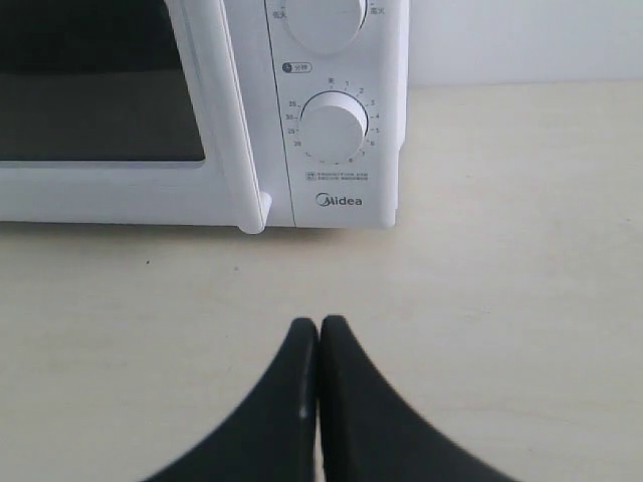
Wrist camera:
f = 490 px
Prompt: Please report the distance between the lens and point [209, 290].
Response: about 0.370 m

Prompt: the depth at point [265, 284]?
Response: about 0.370 m

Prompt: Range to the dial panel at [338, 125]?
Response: about 0.325 m

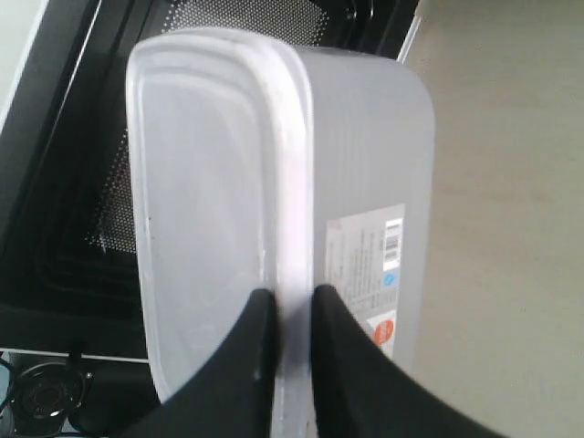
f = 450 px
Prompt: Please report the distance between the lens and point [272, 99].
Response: about 0.105 m

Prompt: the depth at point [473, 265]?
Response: about 0.273 m

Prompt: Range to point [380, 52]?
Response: about 0.359 m

